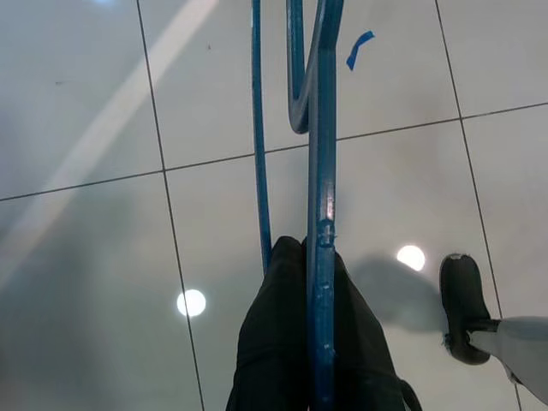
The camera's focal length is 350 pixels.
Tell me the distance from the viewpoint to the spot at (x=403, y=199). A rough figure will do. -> 26 inches
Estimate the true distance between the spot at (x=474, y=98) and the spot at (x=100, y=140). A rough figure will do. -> 30 inches
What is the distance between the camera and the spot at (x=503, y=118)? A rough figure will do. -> 26 inches
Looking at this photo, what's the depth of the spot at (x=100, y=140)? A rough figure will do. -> 28 inches
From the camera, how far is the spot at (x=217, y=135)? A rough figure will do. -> 27 inches
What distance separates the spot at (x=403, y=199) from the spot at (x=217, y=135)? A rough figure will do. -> 15 inches
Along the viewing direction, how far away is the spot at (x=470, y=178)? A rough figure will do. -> 26 inches
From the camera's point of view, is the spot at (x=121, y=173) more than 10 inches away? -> yes
